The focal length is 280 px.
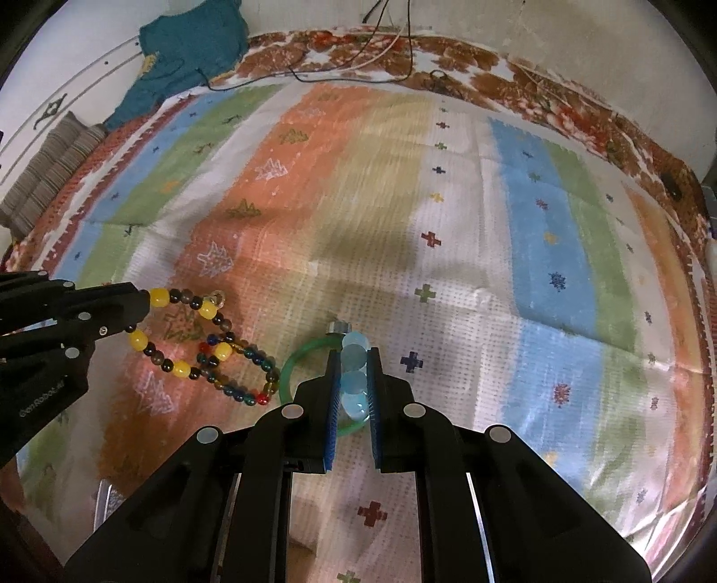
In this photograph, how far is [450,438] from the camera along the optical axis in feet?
0.213

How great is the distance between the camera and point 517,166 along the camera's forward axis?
0.309 meters

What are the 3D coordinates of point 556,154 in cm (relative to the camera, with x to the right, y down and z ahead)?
(34.6, -24.0, 34.3)

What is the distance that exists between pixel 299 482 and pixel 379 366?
0.122 meters

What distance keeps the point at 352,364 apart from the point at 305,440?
5.2 cm

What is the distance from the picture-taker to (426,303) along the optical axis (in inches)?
8.30

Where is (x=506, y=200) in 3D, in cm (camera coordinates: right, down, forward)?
(17.2, -10.7, 27.3)

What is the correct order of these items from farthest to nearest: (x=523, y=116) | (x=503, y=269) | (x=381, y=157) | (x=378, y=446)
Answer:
1. (x=523, y=116)
2. (x=381, y=157)
3. (x=503, y=269)
4. (x=378, y=446)

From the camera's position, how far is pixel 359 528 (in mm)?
136

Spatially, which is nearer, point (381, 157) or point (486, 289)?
point (486, 289)

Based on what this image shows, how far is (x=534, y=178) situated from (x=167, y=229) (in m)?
0.463

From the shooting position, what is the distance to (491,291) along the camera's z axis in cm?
21.4

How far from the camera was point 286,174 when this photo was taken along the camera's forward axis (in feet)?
0.932

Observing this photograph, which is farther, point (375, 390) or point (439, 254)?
point (439, 254)

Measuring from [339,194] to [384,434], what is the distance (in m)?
0.243

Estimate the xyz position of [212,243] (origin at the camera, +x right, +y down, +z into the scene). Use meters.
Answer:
(-0.141, -0.048, 0.238)

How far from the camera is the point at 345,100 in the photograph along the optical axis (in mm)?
368

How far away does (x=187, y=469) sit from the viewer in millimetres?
50

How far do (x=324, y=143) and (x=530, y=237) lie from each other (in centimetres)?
26.8

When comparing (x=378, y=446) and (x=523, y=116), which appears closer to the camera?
(x=378, y=446)

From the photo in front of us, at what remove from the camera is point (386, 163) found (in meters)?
0.292

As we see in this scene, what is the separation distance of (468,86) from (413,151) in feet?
1.086

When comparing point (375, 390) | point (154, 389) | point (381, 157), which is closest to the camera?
point (375, 390)
